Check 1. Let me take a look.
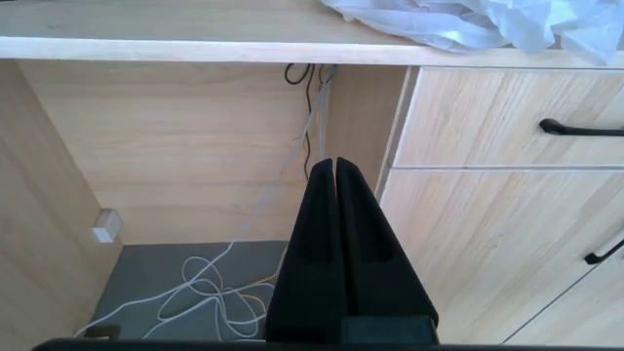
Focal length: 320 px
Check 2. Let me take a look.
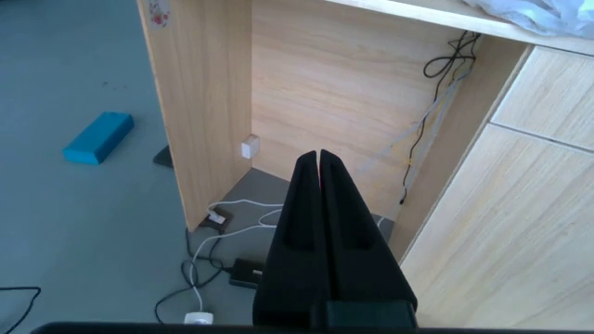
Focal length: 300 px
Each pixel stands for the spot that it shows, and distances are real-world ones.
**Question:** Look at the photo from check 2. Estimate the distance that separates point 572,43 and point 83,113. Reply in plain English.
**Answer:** Point 572,43 and point 83,113 are 79.1 in apart.

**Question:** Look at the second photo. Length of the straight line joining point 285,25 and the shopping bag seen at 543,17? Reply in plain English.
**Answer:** Point 285,25 and the shopping bag seen at 543,17 are 31.0 in apart.

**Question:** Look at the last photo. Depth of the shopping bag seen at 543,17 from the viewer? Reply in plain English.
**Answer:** The z-distance from the camera to the shopping bag seen at 543,17 is 16.3 in.

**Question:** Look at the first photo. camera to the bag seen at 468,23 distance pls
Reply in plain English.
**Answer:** In camera coordinates, the bag seen at 468,23 has a depth of 10.4 in.

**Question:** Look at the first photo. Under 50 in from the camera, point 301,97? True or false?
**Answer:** true

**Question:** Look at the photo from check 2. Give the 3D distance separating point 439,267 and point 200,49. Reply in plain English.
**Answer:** The direct distance between point 439,267 and point 200,49 works out to 35.2 in.

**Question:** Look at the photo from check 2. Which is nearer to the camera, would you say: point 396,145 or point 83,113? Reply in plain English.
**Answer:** Between point 396,145 and point 83,113, the one more in the foreground is point 396,145.

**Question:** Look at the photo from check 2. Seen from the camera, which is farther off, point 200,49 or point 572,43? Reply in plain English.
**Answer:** Between point 200,49 and point 572,43, the object deeper in the scene is point 200,49.

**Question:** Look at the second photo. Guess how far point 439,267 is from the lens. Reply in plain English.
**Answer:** The distance from the camera to point 439,267 is 30.6 in.

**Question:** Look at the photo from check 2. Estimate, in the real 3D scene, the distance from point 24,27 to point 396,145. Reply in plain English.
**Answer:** In the real scene, point 24,27 and point 396,145 are separated by 112.8 in, point to point.

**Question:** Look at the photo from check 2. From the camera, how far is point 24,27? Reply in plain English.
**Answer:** The camera is separated from point 24,27 by 90.7 in.

